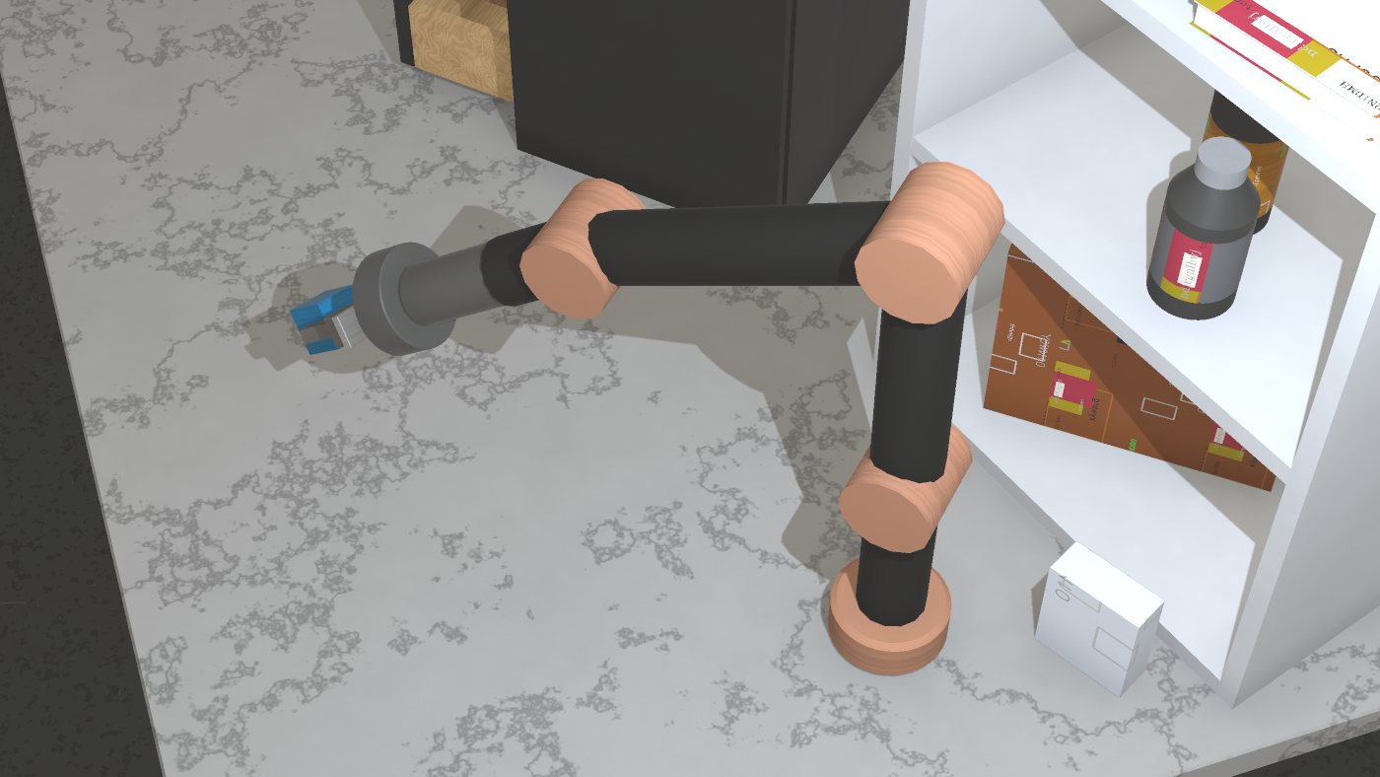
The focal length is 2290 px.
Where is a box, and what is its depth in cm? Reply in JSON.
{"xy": [1098, 618], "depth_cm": 143.6}
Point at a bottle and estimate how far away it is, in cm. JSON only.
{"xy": [1205, 233], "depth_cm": 131.3}
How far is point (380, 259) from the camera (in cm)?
149.3
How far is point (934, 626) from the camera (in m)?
1.465
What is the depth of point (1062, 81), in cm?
150.3
